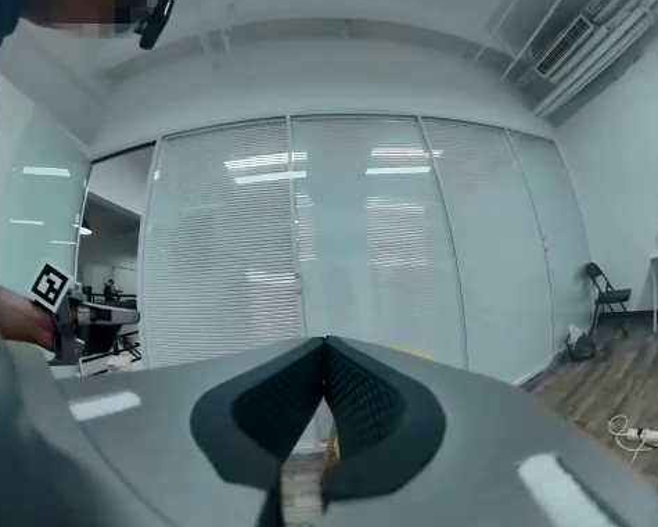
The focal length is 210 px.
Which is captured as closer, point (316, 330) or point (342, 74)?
point (316, 330)

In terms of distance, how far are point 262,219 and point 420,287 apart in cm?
119.0

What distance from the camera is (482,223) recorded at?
1.48m

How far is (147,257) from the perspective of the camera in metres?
1.28

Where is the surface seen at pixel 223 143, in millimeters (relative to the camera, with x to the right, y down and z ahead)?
(-859, -953, 1411)

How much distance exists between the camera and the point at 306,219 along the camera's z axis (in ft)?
4.57

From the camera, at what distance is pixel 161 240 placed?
1305 mm

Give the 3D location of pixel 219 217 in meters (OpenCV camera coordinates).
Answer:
(-0.780, -0.317, 1.356)

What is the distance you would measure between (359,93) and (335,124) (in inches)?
16.50

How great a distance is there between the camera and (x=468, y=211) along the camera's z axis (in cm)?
148.1

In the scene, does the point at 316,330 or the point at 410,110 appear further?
the point at 410,110

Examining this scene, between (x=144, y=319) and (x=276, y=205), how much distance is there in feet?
4.27

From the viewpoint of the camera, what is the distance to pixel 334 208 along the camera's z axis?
1.42 m

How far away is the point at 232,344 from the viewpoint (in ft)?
4.20

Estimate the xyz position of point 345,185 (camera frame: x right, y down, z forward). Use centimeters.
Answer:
(12.3, -56.4, 143.9)

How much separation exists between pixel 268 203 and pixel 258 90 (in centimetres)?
111.4

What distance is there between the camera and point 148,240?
129.4cm

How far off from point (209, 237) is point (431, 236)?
159.2cm

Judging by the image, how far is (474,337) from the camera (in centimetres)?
138.6

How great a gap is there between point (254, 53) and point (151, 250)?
7.149 feet
